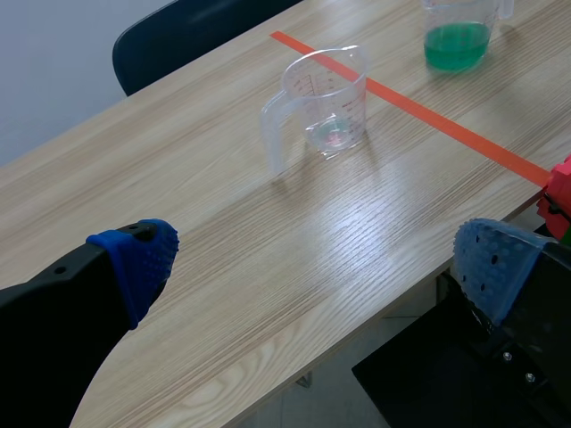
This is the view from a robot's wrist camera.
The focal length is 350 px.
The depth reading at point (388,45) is 523 mm.
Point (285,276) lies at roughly 331 mm from the camera.
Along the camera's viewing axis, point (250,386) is 280 mm out.
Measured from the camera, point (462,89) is 422 mm away.
